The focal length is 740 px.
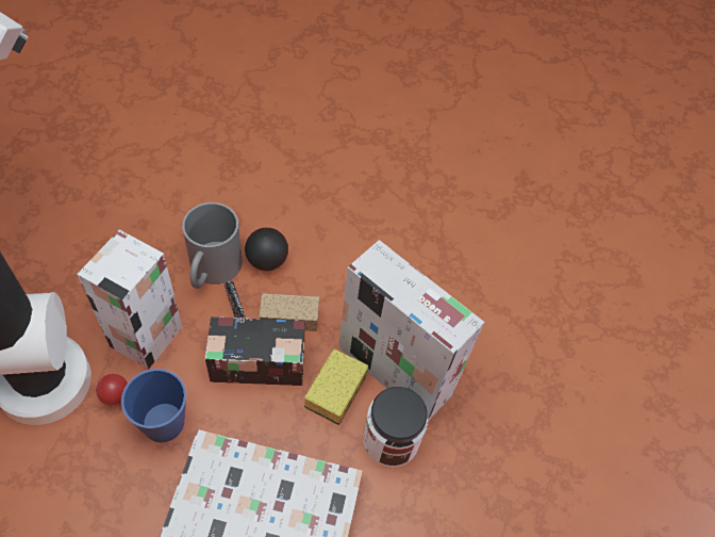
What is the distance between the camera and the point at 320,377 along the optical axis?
101.6 cm

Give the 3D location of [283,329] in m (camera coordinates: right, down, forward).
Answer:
(-0.101, 0.084, 1.010)

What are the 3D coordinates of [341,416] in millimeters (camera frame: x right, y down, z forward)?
(-22, 198, 993)

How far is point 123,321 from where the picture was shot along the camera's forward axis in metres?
0.937

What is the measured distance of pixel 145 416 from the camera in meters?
0.998

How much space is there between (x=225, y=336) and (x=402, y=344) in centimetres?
24.5

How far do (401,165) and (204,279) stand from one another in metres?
0.406

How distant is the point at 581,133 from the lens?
135.8 centimetres

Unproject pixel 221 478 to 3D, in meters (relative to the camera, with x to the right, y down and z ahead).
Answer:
(-0.172, 0.266, 0.935)

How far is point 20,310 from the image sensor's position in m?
0.831

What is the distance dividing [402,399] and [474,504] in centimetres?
17.6

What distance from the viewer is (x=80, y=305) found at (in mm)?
1089

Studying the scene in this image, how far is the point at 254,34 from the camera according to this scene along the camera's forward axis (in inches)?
56.85

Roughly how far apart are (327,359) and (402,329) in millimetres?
170

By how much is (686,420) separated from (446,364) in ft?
1.364

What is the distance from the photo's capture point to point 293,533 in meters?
0.905

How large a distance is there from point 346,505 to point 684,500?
0.455 metres

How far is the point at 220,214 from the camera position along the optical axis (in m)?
1.105
